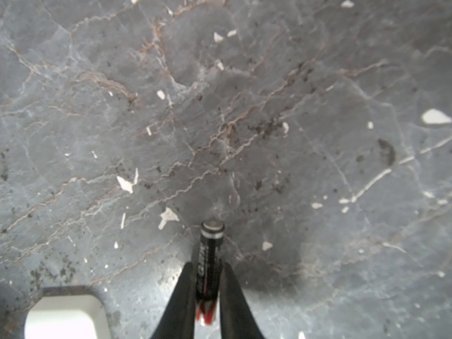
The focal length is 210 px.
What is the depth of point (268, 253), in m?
0.092
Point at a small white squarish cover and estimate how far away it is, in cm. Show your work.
Location: (70, 317)
Edge pixels: (26, 316), (105, 316)
Size in the image = 105 - 26 = 79 px
True size ≈ 3.9 cm
Depth = focal length * true size / size in the image = 210 * 3.9 / 79 = 10.4 cm
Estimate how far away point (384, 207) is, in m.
0.082
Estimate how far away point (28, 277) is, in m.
0.115
